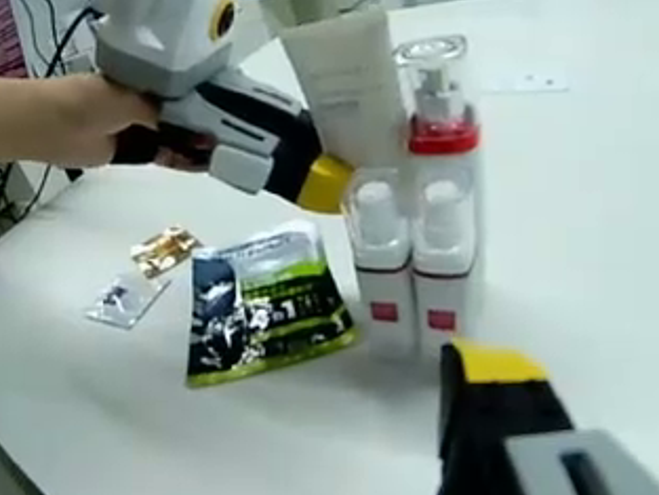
**Question:** please estimate depth for the green sachet at (x=262, y=304)
In cm, please.
**Answer:** 32.6 cm

**Question:** How far off is the surface at (x=175, y=17) from the green sachet at (x=262, y=304), in cm?
**Answer:** 21.0 cm

**Question:** Measure how far the surface at (x=396, y=110) and the tube at (x=344, y=87) are from each other. In cm, please.
**Answer:** 3.0 cm

**Question:** Please verify whether the lens is less than 30 cm from the surface at (x=36, y=70). Answer yes or no.
**Answer:** no

**Question:** Pick the nearer of the surface at (x=396, y=110) and the bottles at (x=438, y=222).
**Answer:** the bottles at (x=438, y=222)

**Question:** What's the depth of the surface at (x=175, y=17) in this frame, in cm?
**Answer:** 18.9 cm

**Question:** 11 cm — is the tube at (x=344, y=87) closer than that to the camera? Answer yes or no.
**Answer:** no

**Question:** Which is farther from the spot the photo was taken from, the surface at (x=289, y=22) or the surface at (x=449, y=371)?
**Answer:** the surface at (x=289, y=22)

